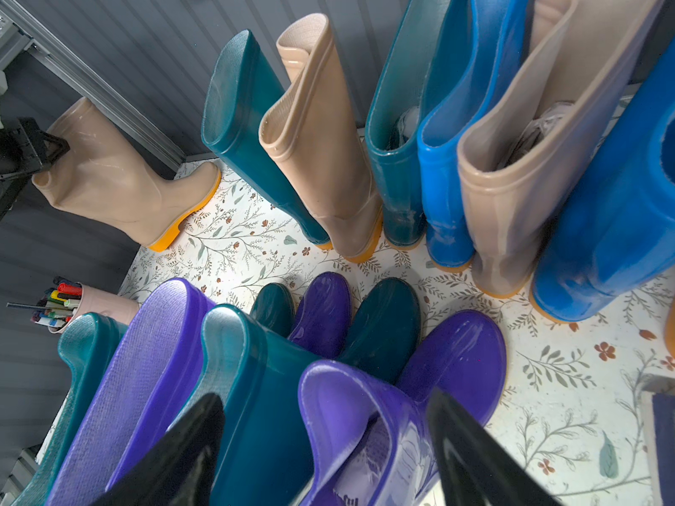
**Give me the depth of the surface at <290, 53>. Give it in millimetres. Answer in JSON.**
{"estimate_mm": 272}

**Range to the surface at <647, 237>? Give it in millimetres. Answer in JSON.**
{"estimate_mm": 130}

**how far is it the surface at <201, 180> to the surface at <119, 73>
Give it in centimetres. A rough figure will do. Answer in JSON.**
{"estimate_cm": 27}

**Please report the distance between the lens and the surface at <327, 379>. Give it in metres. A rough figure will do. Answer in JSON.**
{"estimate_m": 0.14}

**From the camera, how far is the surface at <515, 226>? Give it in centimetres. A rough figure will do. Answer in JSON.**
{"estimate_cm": 20}

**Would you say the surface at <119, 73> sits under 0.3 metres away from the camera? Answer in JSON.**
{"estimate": false}

